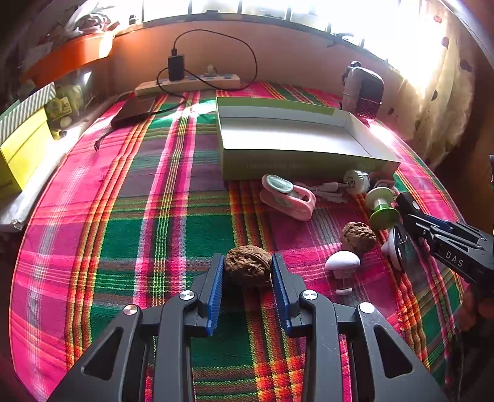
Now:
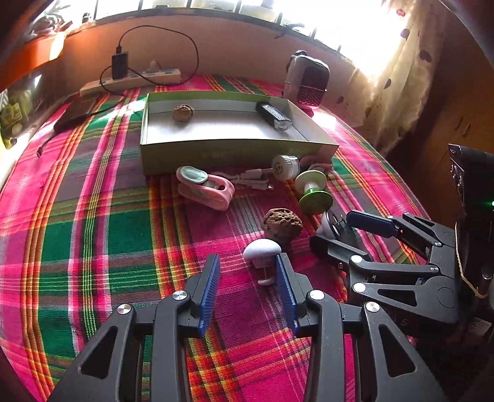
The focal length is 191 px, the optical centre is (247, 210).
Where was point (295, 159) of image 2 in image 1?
[366, 175]
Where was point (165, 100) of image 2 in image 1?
[234, 105]
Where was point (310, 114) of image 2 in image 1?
[369, 128]
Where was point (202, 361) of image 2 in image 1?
[276, 366]
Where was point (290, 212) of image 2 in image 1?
[367, 227]
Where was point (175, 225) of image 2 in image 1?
[258, 232]
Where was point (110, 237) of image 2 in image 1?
[187, 239]
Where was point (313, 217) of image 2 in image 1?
[380, 232]
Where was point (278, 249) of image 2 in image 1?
[358, 261]
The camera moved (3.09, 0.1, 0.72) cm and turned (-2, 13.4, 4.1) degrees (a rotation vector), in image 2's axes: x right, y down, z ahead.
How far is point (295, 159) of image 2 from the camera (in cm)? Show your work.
Match in image 1: (366, 175)
Lens distortion: too large to triangulate
Estimated depth ≈ 18.7 cm
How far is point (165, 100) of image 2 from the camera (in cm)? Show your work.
Match in image 1: (234, 105)
Lens distortion: too large to triangulate
Estimated depth ≈ 22.4 cm
